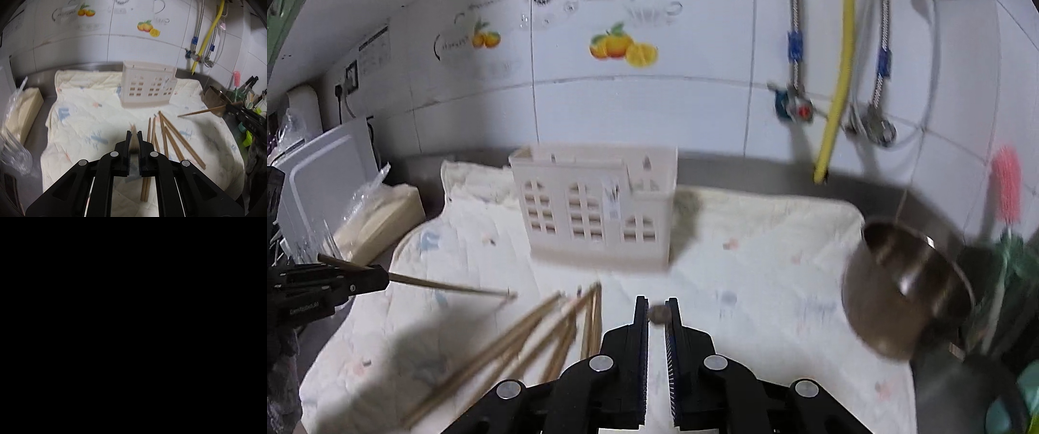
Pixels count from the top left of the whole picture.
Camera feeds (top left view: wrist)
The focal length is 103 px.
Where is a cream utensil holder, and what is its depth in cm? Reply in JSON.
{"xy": [148, 85], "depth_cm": 30.4}
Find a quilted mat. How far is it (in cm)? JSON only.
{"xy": [83, 120], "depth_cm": 27.2}
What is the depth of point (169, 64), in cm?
44.6
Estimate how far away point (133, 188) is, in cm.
16.0
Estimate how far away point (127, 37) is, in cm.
32.0
